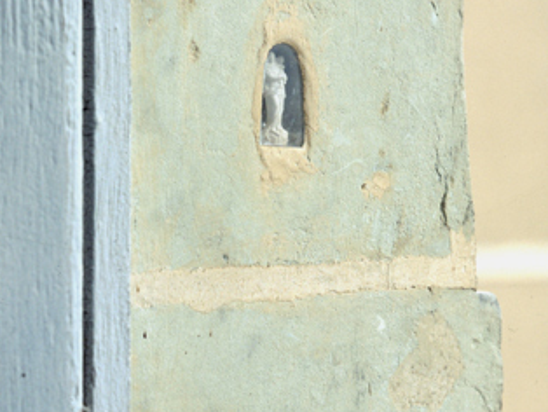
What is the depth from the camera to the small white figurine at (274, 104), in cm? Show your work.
Opposite edges: (273, 51), (273, 145)
Real size parallel to the image plane ≈ 4.4 cm
Apparent size = 145 - 51 = 94 px
Focal length ≈ 3810 px
Depth = focal length × real size / apparent size = 3810 × 4.4 / 94 = 178.3 cm
